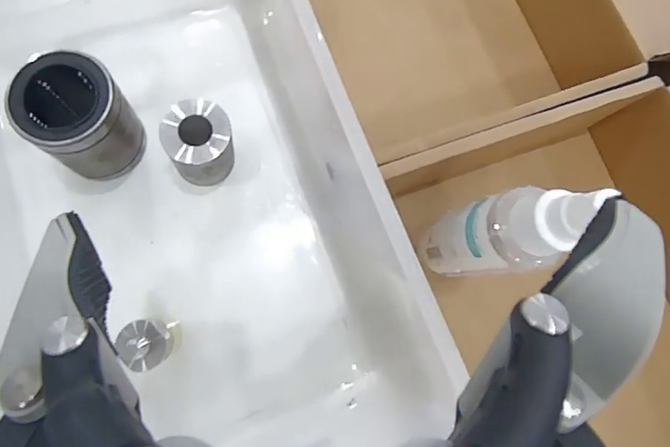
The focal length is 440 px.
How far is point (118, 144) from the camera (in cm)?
23.7
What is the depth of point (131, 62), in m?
0.29
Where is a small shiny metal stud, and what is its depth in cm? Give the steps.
Location: (143, 340)
Endpoints: (141, 371), (147, 319)
Size in pixels = √((147 - 141)² + (371 - 319)²) = 52 px
Real size ≈ 2.4 cm
Distance from the camera = focal length · real size / size in pixels = 440 · 2.4 / 52 = 20.3 cm
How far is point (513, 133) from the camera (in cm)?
23.8
